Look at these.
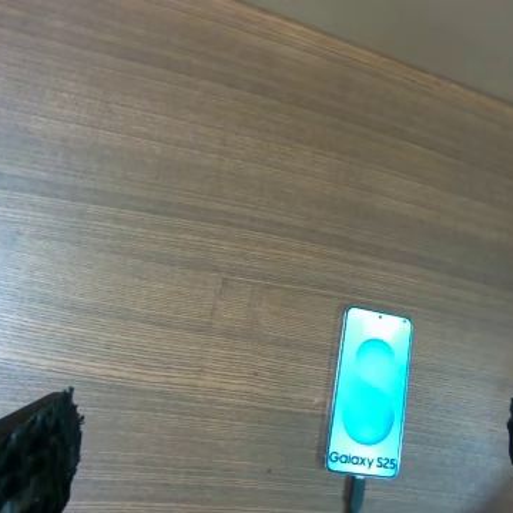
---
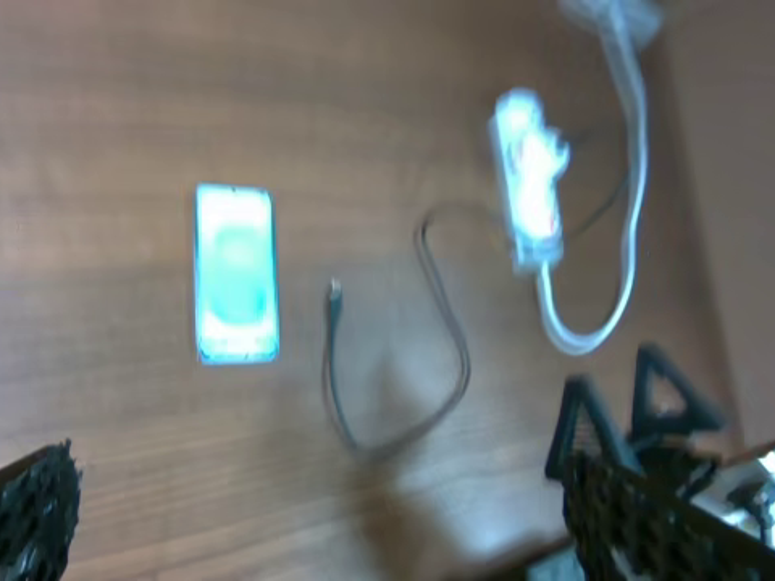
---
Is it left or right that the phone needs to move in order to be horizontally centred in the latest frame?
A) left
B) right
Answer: B) right
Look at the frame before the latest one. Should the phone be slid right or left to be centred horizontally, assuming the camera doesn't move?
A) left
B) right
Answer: A) left
